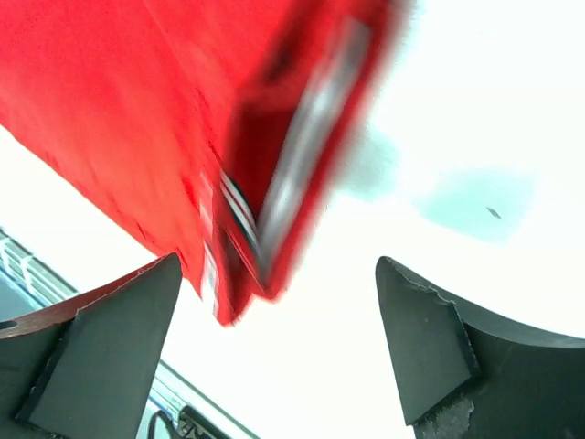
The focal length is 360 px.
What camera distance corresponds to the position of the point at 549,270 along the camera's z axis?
0.505ft

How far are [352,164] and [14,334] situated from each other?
14.9 cm

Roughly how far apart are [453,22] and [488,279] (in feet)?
0.372

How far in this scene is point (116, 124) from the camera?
232 mm

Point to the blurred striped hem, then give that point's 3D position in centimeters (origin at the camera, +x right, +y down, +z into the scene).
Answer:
(275,210), at (-0.9, -0.7, 19.0)

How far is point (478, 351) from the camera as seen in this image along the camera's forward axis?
72mm

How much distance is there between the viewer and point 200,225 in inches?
8.94

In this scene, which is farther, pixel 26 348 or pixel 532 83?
pixel 532 83

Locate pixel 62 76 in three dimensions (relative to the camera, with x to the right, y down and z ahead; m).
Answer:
(-0.154, -0.099, 0.237)

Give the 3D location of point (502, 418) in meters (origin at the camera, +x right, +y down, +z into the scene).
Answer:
(0.040, 0.037, 0.067)

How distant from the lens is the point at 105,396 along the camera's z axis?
0.091 metres

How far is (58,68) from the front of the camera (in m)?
0.235

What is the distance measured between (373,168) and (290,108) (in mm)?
50

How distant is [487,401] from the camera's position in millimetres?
69

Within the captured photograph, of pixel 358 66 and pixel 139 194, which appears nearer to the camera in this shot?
pixel 358 66

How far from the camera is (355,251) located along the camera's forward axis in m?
0.201

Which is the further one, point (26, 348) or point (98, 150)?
point (98, 150)

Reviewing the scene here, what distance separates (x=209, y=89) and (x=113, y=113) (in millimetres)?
90
